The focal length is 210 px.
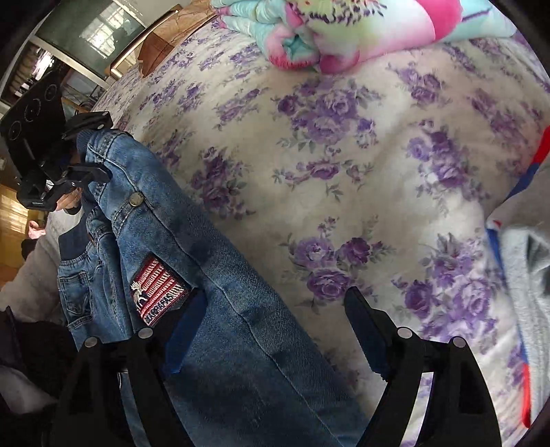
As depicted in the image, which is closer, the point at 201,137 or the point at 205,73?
the point at 201,137

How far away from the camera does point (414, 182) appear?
10.4 cm

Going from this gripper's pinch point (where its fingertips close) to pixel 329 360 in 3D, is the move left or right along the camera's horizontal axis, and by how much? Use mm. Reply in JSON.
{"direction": "right", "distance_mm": 30}

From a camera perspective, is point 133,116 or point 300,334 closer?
point 300,334

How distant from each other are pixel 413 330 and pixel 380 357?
0.04m

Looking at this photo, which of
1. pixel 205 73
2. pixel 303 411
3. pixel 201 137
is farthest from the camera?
pixel 205 73

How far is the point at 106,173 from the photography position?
11.1cm

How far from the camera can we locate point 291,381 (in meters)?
0.09

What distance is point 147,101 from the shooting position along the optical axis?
0.27 meters

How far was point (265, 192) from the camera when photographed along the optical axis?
0.450 feet

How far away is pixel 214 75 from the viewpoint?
0.20 m

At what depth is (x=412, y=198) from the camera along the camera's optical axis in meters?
0.10

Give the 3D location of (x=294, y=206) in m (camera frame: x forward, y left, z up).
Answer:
(0.131, -0.011, 0.017)

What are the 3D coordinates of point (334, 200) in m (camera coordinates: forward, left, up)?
(0.122, -0.035, 0.020)

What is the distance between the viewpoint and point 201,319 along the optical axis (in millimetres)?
99

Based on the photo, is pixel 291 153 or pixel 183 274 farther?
pixel 291 153

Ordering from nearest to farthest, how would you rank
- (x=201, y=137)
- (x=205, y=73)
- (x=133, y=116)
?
(x=201, y=137) < (x=205, y=73) < (x=133, y=116)

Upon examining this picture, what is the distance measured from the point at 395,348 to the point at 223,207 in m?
0.13

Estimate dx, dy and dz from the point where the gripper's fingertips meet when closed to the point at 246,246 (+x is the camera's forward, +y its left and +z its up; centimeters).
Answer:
(0.8, 2.1, 2.9)

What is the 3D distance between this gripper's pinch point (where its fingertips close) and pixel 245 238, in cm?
4.1

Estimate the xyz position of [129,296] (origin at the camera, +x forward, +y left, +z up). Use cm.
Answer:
(13.8, 12.1, -5.1)

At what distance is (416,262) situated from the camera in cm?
9.7

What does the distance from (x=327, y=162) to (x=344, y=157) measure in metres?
0.01

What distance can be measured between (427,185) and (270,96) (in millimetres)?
133

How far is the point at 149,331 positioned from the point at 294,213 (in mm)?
103

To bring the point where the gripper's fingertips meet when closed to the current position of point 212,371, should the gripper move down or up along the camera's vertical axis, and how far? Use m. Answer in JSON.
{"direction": "down", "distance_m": 0.046}

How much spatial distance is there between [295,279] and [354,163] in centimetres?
8.0
